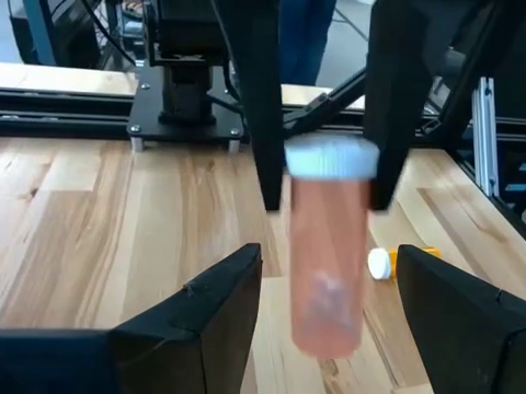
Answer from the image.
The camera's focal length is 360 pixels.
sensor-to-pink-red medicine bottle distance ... 10 centimetres
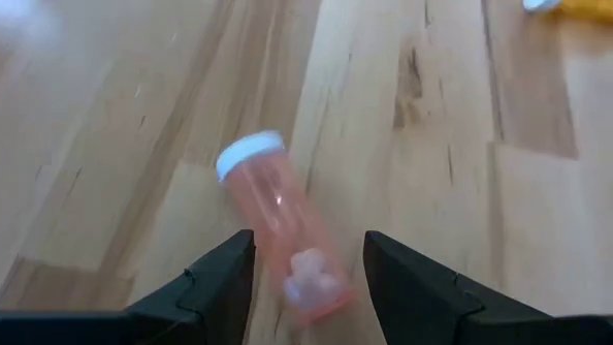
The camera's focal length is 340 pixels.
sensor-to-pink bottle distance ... 13 centimetres
